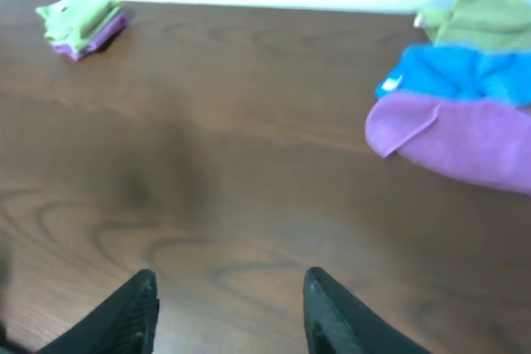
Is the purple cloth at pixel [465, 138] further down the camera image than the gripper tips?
No.
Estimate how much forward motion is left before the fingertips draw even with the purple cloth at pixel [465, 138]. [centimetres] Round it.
Close to 32 centimetres.
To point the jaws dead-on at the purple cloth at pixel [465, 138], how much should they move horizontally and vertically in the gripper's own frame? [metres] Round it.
Move 0.30 metres to the right and 0.05 metres down.
